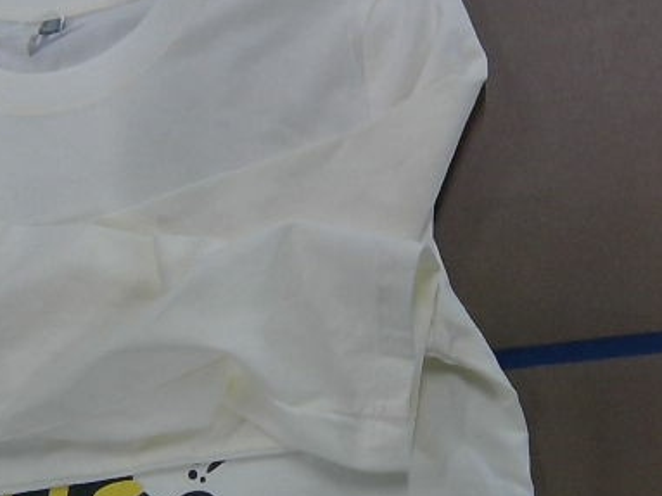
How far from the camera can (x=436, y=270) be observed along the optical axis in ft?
1.237

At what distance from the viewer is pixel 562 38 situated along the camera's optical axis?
15.77 inches

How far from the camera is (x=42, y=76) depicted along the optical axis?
1.554ft

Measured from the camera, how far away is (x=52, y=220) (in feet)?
1.480

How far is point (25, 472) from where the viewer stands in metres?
0.418

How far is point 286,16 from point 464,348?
0.678ft

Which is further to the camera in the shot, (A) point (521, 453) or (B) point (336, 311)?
(B) point (336, 311)

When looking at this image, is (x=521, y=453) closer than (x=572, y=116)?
Yes

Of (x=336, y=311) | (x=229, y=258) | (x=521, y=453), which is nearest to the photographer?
(x=521, y=453)

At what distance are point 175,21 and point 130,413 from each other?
0.219 meters

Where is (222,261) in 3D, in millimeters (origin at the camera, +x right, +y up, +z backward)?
(-57, -7, -419)

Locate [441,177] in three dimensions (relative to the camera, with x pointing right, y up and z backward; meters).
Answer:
(0.054, 0.034, -0.387)

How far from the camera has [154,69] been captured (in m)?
0.456

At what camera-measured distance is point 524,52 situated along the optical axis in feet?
1.326

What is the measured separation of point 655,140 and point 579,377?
0.118 meters

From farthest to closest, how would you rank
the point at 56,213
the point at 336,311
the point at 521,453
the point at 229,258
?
the point at 56,213 → the point at 229,258 → the point at 336,311 → the point at 521,453

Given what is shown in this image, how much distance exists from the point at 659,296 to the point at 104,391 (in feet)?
0.908

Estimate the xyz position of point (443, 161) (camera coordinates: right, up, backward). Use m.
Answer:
(0.054, 0.042, -0.387)

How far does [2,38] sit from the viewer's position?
0.486 metres

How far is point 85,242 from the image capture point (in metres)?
0.442

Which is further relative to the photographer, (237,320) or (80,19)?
(80,19)

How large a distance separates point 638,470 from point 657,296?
3.11 inches

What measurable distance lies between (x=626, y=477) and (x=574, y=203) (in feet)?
0.421
